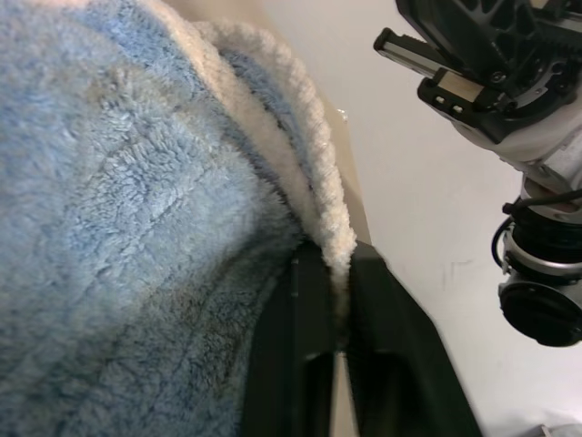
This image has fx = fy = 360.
Depth reading at the towel located at (119, 201)?
Options: 3.8 centimeters | 1.2 centimeters | 2.1 centimeters | 6.9 centimeters
6.9 centimeters
Depth reading at the spot at (334, 309)?
Options: 7.4 centimeters | 13.7 centimeters
7.4 centimeters
Depth reading at the spot at (94, 94)?
Options: 12.3 centimeters | 4.0 centimeters | 7.0 centimeters
7.0 centimeters
Depth reading at the spot at (192, 268)?
Options: 4.0 centimeters | 7.7 centimeters | 2.1 centimeters | 1.1 centimeters
7.7 centimeters
Depth reading at the spot at (122, 124)?
Options: 4.1 centimeters | 7.1 centimeters | 12.4 centimeters
7.1 centimeters
Depth reading at the spot at (440, 355)?
Options: 12.3 centimeters | 3.1 centimeters | 1.6 centimeters | 6.2 centimeters
6.2 centimeters
Depth estimate for the spot at (404, 52), please.
Options: 23.0 centimeters | 10.2 centimeters | 15.3 centimeters
15.3 centimeters
